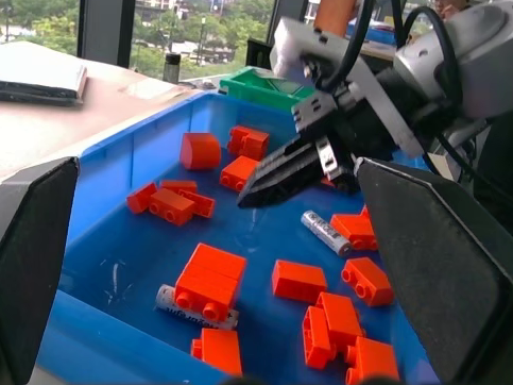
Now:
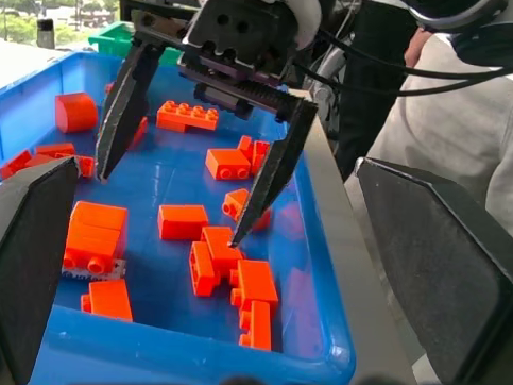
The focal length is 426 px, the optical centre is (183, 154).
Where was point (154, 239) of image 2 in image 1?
[268, 295]
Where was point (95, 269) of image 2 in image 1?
[209, 315]
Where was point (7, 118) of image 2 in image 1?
[141, 151]
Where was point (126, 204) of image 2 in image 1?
[245, 254]
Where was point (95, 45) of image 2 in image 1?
[225, 88]
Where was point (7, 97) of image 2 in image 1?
[144, 131]
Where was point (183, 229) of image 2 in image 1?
[299, 289]
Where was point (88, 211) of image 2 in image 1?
[208, 254]
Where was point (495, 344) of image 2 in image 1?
on the gripper
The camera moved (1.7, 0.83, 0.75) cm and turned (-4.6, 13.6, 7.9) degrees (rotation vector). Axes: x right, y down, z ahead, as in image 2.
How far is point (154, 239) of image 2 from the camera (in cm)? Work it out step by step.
In image 1: (268, 295)
Lens distortion: small
With the camera's turn undone = (268, 295) rotated by (4.6, -13.6, -7.9) degrees = (181, 250)
Shift in x = 181 − 154 = 27 px
Pixels from centre = 181 − 183 = -2 px
Depth = (focal length × move right − pixels from centre × move ahead) / shift = (426 × 1.7 − (-2) × 0.75) / 27 = (724.2 − (-1.5)) / 27 = 725.7 / 27 = 26.9 cm
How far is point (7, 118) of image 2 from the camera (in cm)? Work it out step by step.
In image 1: (141, 151)
Lens distortion: small
With the camera's turn undone = (141, 151) rotated by (4.6, -13.6, -7.9) degrees = (32, 129)
Shift in x = 32 − 7 = 25 px
Pixels from centre = 32 − 183 = -151 px
Depth = (focal length × move right − pixels from centre × move ahead) / shift = (426 × 1.7 − (-151) × 0.75) / 25 = (724.2 − (-113.25)) / 25 = 837.45 / 25 = 33.5 cm
